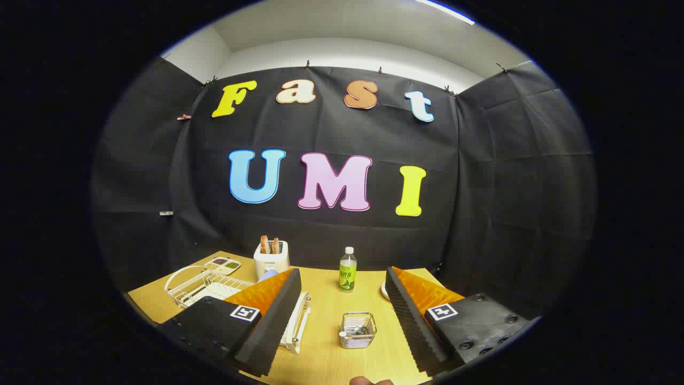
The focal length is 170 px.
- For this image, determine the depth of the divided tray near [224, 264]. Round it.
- Around 60 cm.
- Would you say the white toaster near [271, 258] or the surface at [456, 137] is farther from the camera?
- The surface at [456, 137], it's more distant.
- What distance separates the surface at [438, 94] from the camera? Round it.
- It's about 86 cm away.
